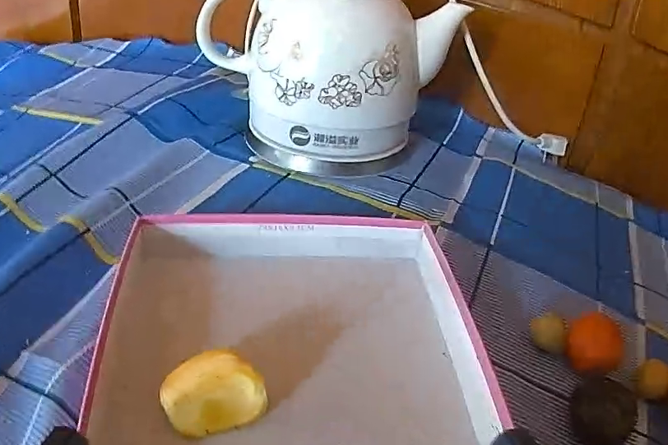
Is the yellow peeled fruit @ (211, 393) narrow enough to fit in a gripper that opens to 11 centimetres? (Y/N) Y.
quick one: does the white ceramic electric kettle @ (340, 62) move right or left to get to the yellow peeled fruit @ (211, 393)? left
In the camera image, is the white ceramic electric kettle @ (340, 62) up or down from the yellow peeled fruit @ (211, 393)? up
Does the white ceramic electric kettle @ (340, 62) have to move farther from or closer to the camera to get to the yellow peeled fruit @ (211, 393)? closer
